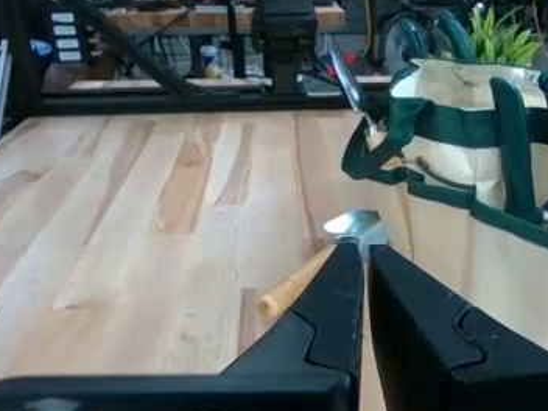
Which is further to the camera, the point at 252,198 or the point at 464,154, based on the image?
the point at 252,198

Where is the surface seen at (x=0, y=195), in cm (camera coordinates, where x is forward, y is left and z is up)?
(52.0, 26.5, 1.1)

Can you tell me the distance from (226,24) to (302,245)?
1336 mm

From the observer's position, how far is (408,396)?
0.252 feet

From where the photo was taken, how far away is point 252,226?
0.45 metres

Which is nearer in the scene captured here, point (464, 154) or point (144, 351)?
point (464, 154)

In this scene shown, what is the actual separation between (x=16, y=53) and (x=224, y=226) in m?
0.44

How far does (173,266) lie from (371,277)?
323 mm

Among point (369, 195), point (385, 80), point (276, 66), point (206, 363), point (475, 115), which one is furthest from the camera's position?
point (385, 80)

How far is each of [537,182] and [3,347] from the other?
1.084 feet

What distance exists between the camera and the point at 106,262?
0.41 metres

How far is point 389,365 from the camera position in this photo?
0.284ft

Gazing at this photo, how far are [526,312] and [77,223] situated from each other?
0.37 metres

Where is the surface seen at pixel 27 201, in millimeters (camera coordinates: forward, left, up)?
(508, 235, 4)

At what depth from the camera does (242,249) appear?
42.0 centimetres

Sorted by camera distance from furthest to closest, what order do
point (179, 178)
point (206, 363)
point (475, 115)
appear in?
point (179, 178) > point (206, 363) > point (475, 115)

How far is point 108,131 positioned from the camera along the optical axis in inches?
26.41

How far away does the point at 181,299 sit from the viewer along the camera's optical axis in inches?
14.46

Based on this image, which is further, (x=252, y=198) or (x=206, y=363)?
(x=252, y=198)

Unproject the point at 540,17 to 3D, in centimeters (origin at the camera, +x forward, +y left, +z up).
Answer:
(429.5, -242.8, 170.7)

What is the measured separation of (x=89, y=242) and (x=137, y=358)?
15.1 centimetres

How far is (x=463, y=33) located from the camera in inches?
14.29

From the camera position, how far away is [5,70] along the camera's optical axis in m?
0.68
